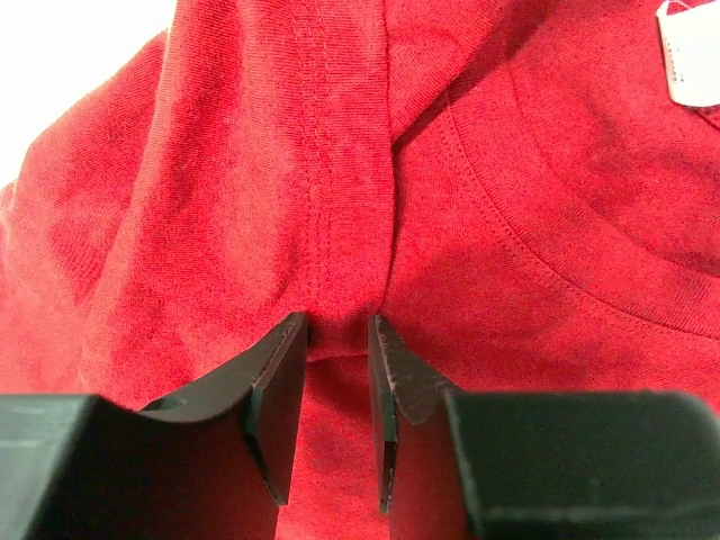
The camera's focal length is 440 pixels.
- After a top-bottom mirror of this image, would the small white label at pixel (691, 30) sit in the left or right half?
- right
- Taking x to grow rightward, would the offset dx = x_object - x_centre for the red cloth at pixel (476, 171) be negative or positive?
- positive
